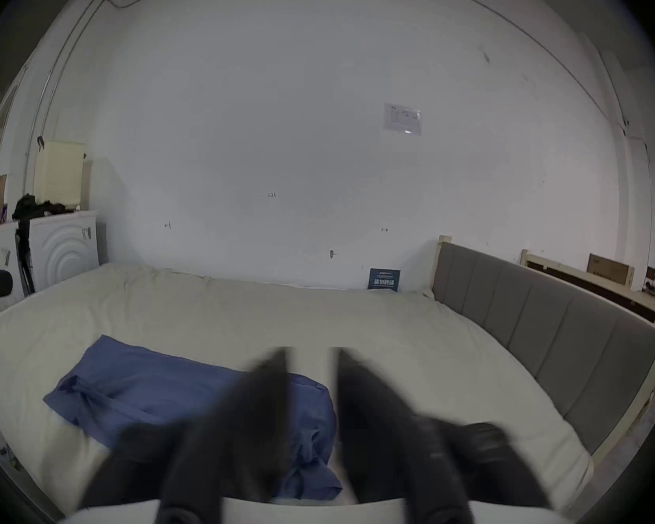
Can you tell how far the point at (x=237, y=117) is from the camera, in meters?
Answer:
0.990 meters.
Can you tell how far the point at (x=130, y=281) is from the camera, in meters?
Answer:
0.812 meters.
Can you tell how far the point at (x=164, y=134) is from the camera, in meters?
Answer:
0.967 meters.
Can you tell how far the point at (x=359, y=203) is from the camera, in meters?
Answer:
1.146 meters.
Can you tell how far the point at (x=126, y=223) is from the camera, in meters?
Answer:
1.072 meters.
